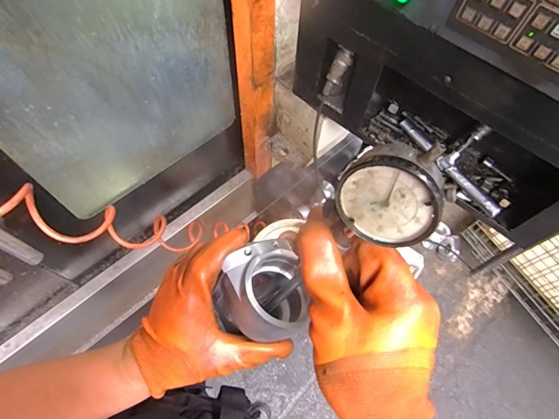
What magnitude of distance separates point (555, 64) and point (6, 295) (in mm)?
1101

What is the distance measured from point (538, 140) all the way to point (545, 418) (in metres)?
1.930

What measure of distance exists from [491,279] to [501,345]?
33.5cm

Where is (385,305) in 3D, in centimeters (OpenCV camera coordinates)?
(6.2, 5.7, 21.7)

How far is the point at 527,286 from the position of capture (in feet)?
5.447

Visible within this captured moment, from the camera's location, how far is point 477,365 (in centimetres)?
169.2

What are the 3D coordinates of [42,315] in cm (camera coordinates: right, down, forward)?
(-62.4, 27.9, 96.7)

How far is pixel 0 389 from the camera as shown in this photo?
340 millimetres

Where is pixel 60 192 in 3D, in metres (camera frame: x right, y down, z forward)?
(-0.436, -0.034, 0.731)

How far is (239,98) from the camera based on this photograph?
87.2 cm

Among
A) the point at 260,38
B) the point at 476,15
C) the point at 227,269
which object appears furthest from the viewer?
the point at 260,38

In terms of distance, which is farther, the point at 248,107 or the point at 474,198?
the point at 248,107

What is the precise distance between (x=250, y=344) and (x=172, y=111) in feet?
1.981

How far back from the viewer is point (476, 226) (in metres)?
1.726

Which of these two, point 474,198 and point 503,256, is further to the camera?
point 503,256

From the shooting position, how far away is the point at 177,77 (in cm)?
72.9

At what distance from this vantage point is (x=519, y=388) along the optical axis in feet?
5.480

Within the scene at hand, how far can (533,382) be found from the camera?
1.681 meters

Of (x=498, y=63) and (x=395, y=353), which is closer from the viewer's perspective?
(x=395, y=353)

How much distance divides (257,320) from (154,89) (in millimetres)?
569

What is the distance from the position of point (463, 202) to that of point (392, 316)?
22.18 inches

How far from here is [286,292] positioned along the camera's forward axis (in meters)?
0.313

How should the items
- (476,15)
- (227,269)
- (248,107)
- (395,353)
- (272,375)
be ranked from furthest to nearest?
1. (272,375)
2. (248,107)
3. (476,15)
4. (227,269)
5. (395,353)
